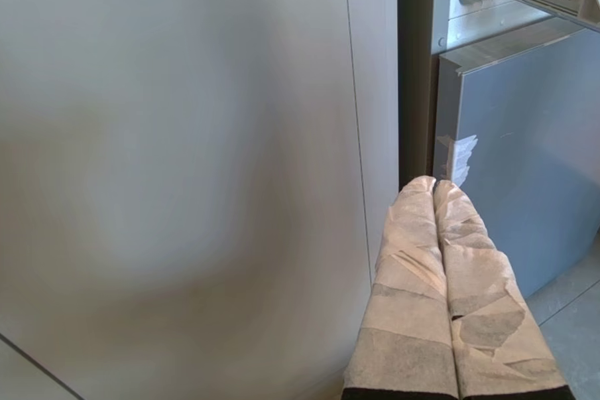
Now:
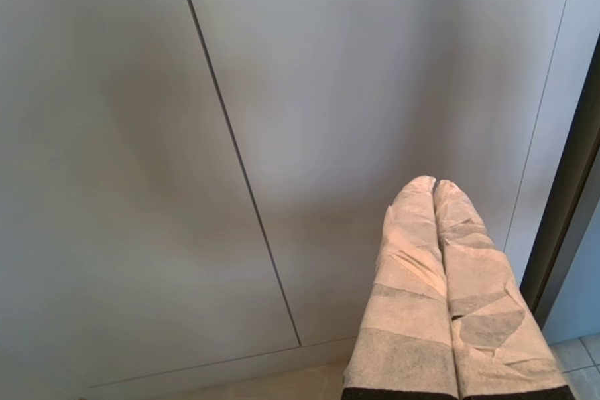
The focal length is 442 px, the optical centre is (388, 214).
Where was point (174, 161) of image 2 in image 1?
out of view
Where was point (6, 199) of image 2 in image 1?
out of view
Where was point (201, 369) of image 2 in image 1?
out of view
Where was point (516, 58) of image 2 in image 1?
[316, 102]
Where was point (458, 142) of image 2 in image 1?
[280, 205]
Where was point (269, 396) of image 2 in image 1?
out of view
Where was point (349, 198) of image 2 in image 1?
[166, 304]
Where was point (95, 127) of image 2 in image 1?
out of view
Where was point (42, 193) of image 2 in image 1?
out of view
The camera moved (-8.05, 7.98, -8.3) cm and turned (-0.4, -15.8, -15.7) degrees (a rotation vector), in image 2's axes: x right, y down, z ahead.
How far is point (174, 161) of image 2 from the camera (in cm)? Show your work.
Same point in image 1: out of view, so can't triangulate
Estimated depth ≈ 60.1 cm
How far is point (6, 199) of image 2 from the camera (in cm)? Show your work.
Same point in image 1: out of view, so can't triangulate
Estimated depth ≈ 57.9 cm
